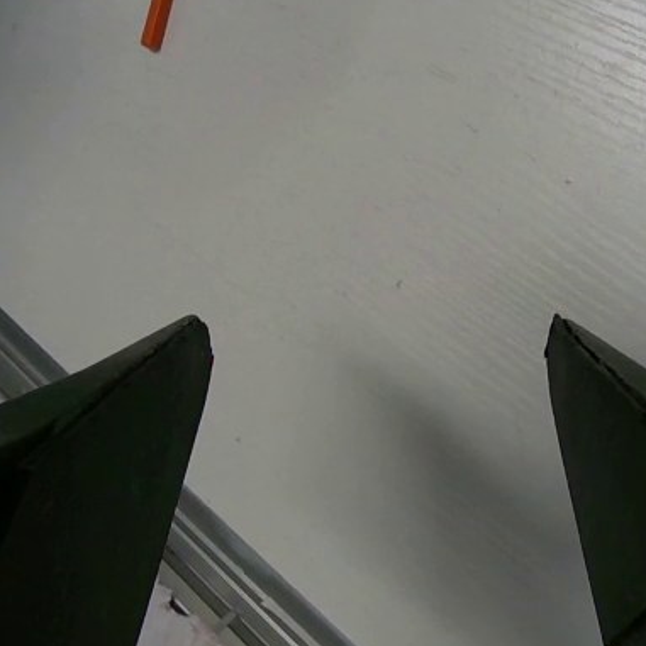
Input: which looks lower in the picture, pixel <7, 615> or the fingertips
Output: pixel <7, 615>
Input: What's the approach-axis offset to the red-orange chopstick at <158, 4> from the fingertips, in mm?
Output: 187
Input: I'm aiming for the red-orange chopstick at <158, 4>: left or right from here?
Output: left
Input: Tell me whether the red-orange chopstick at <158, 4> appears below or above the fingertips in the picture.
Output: above
